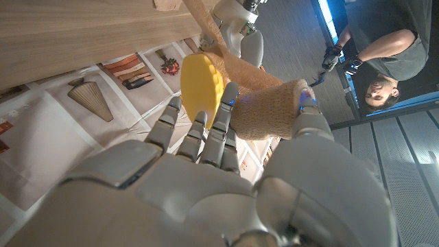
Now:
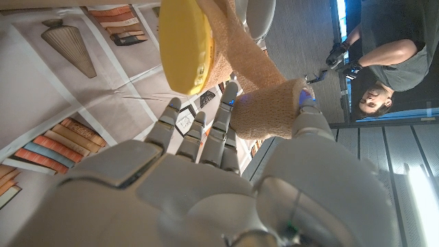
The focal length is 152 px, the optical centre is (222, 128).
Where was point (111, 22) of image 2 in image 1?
[122, 71]
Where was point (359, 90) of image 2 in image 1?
[362, 85]
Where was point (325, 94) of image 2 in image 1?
[328, 94]
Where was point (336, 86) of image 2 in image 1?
[338, 85]
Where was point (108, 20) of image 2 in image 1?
[119, 70]
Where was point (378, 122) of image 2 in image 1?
[390, 113]
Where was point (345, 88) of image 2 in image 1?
[347, 85]
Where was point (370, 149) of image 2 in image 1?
[388, 142]
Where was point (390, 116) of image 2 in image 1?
[401, 105]
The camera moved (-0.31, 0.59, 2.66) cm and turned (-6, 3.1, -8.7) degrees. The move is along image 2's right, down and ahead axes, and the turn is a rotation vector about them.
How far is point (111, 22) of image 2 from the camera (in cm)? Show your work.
In image 1: (122, 71)
Lens distortion: small, but non-square pixels can throw off triangulation
Depth ≈ 46.6 cm
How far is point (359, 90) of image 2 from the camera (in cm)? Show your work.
In image 1: (362, 85)
Lens distortion: small
With the camera's turn undone = (362, 85) rotated by (6, -3.1, 8.7) degrees = (357, 91)
Disparity in x = 357 - 359 = -2 px, too small to triangulate
Depth ≈ 160.0 cm
